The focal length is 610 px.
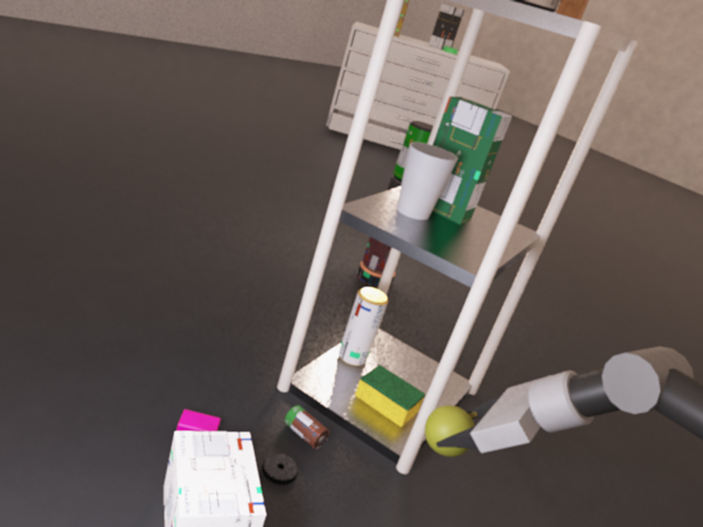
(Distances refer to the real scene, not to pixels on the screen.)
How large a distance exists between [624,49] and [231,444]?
0.744 metres

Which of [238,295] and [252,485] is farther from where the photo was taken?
[238,295]

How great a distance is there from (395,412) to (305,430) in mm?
156

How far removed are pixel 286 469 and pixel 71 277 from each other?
0.565m

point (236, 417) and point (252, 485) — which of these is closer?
point (252, 485)

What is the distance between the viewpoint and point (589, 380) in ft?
2.049

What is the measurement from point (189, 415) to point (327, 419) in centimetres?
22.0

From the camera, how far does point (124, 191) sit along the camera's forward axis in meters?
1.492

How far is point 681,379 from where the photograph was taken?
1.857ft

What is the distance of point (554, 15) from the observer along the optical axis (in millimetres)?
660

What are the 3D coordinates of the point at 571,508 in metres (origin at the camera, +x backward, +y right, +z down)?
(-0.936, 0.331, 0.369)

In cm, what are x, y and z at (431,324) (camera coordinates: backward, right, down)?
(-132.8, 17.1, 13.1)

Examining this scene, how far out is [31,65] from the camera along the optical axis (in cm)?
225.7

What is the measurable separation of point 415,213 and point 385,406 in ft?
1.018

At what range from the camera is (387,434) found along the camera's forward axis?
0.938m

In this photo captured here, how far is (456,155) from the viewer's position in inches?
35.99

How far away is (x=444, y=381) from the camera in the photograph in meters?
0.827

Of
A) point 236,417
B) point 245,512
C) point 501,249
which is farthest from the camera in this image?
point 236,417

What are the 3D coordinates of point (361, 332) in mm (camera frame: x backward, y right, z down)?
(-1040, 18, 117)

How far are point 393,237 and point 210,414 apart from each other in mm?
374

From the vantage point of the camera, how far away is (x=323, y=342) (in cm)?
114.7

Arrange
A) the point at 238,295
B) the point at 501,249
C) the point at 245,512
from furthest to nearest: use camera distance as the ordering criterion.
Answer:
1. the point at 238,295
2. the point at 501,249
3. the point at 245,512
